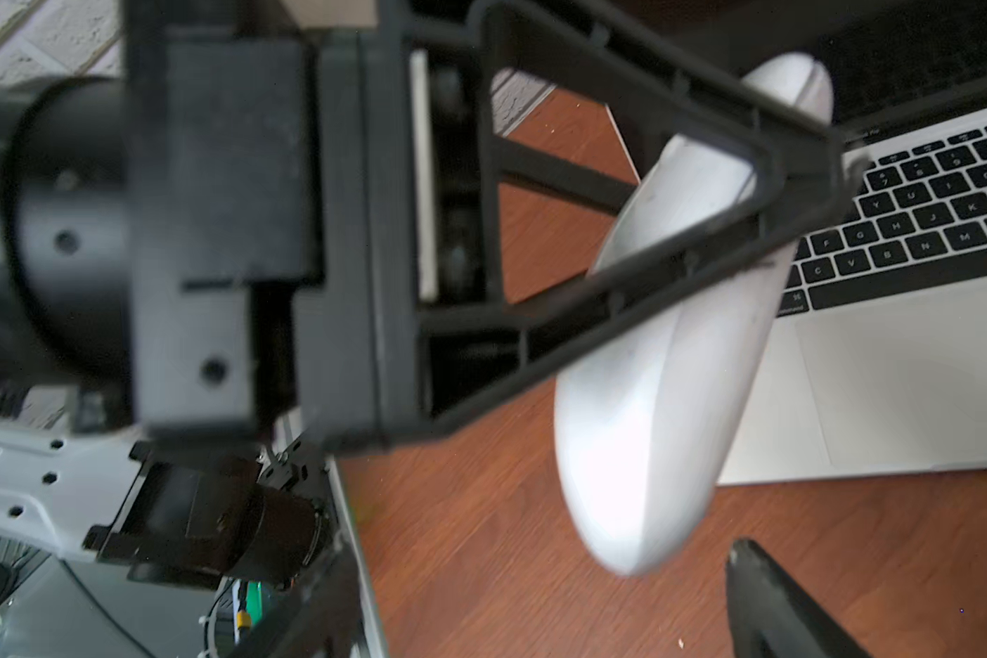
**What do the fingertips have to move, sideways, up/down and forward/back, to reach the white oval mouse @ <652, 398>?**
0.018 m to the right, 0.035 m up and 0.007 m forward.

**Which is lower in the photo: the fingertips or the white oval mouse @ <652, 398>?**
The fingertips.

